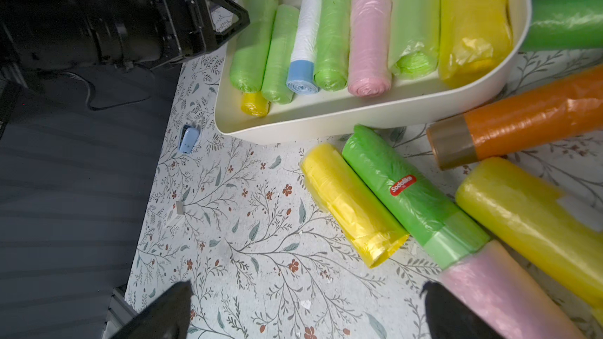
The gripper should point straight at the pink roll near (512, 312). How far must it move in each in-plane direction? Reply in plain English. 13.2 centimeters to the right and 6.3 centimeters down to line up with the pink roll near (512, 312).
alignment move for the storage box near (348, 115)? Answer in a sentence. The move is 3.7 centimeters to the right and 2.1 centimeters up.
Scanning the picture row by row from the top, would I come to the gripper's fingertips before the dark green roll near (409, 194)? No.
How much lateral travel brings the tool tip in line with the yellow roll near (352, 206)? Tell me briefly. Probably 4.1 centimeters to the right.
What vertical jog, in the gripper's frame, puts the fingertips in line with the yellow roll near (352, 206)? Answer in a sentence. The up/down offset of the yellow roll near (352, 206) from the tool axis, in the gripper's own frame, is 5.4 centimeters down.
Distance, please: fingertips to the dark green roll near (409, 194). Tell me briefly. approx 14.8 centimeters
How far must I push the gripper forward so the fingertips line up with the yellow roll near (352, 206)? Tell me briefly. 13.0 centimeters or so.
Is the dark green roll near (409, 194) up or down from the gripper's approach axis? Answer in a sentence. In the end effector's frame, pointing straight at the dark green roll near (409, 194) requires the gripper to move down.
